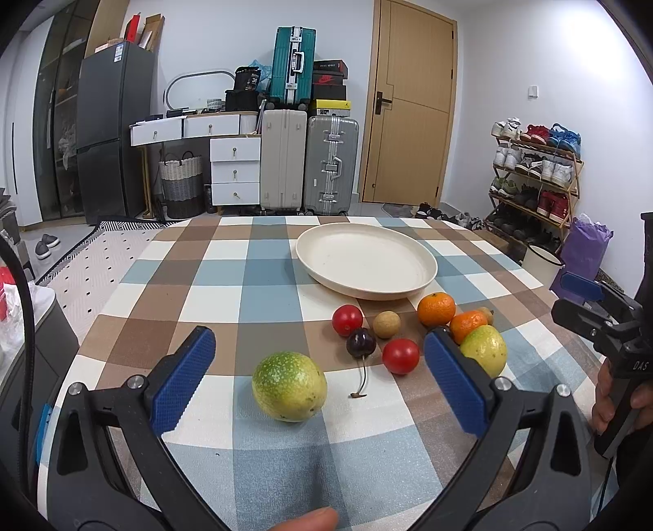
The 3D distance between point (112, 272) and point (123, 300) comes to 1.3 metres.
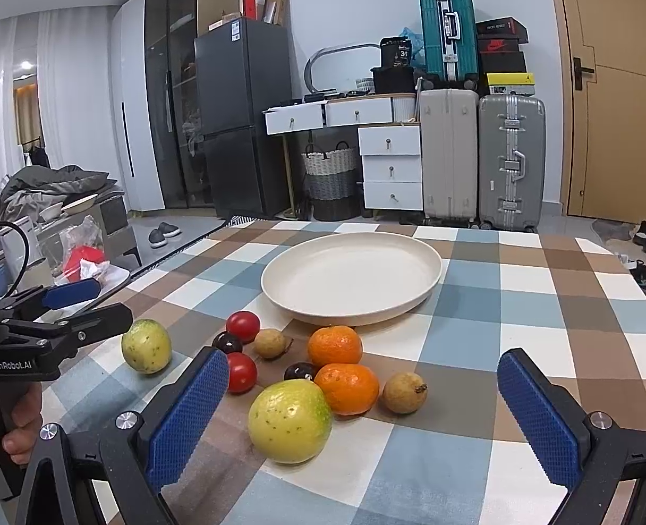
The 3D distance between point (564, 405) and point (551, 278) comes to 0.3 metres.
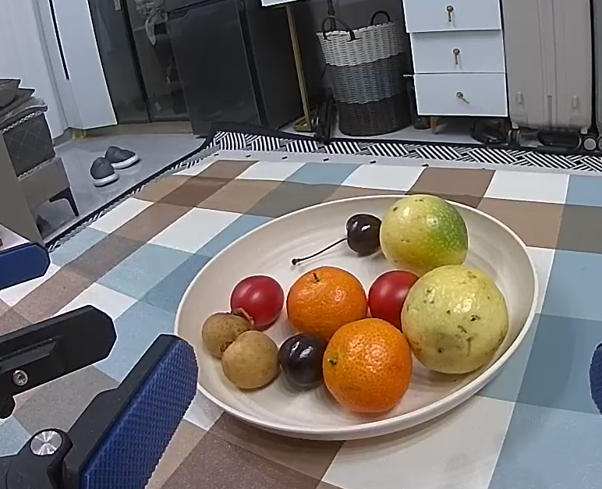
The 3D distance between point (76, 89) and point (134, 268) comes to 3.3 metres.
